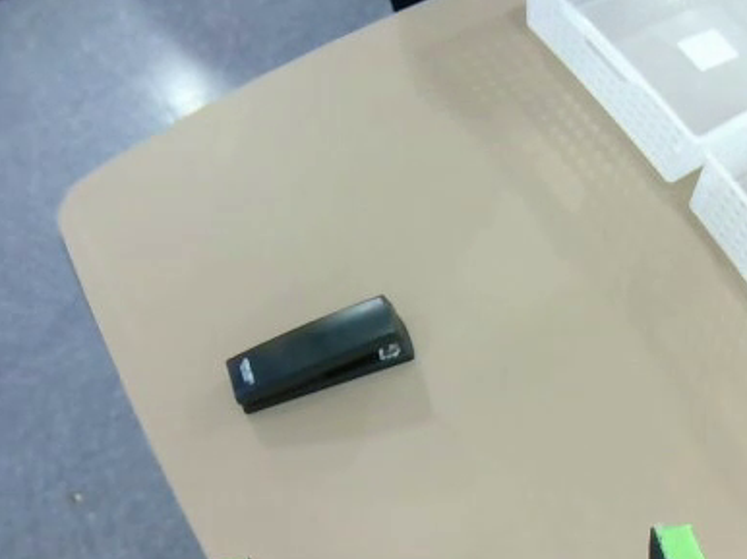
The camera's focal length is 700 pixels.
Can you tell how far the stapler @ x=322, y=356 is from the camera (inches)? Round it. 17 in
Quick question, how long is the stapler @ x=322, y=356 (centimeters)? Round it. 11 cm
